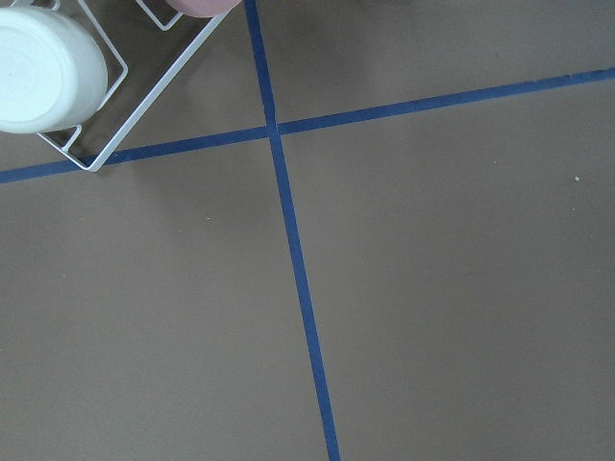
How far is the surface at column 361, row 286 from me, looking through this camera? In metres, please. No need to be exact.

Maybe 0.38 metres.

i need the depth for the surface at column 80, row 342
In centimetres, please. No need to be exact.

The depth is 37 centimetres.

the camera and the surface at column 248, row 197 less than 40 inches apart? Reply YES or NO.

YES

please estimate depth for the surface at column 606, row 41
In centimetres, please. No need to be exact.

Its depth is about 40 centimetres.

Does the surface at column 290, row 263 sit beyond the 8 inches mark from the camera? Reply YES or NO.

YES

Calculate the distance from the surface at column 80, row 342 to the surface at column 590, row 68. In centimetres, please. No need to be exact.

Just about 50 centimetres.

